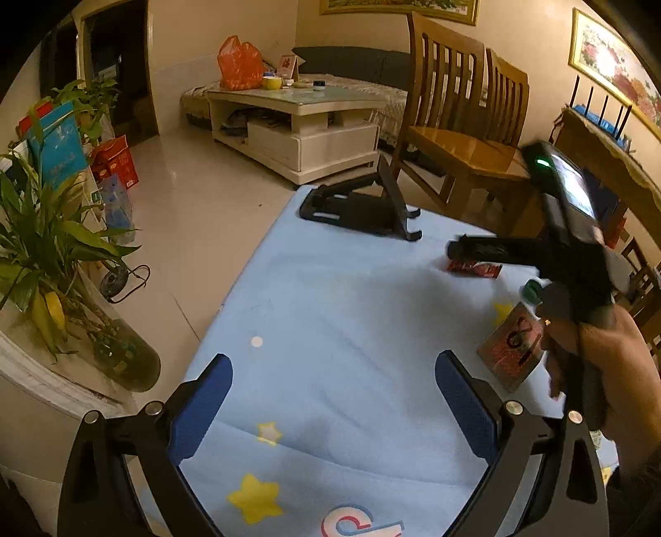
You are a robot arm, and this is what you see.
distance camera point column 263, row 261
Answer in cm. Somewhere near 24.9 cm.
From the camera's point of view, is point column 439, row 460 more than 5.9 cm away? yes
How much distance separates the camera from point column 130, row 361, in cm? That's 46.8 cm.
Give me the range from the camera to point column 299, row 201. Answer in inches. 12.6 in or so.
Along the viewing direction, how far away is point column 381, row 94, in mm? Somewhere near 1342 mm.
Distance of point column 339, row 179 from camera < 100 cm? no
